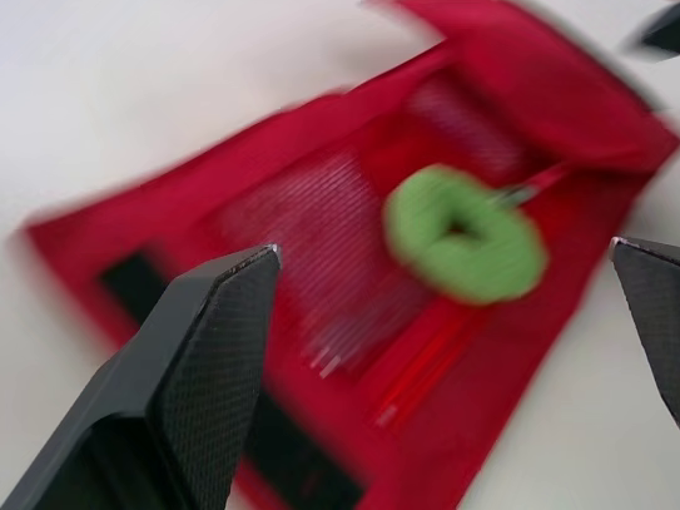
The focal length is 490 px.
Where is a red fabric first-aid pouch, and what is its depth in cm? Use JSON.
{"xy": [393, 387], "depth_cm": 18.3}
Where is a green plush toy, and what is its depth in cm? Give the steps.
Position in the image: (468, 243)
Edges: (397, 188), (530, 290)
Span in pixels = sqrt((530 - 397)^2 + (290 - 188)^2) = 168 px
True span ≈ 7.3 cm
Depth = focal length * true span / span in pixels = 490 * 7.3 / 168 = 21.3 cm
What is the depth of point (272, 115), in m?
0.240
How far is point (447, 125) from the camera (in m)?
0.278
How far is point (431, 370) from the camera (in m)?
0.192
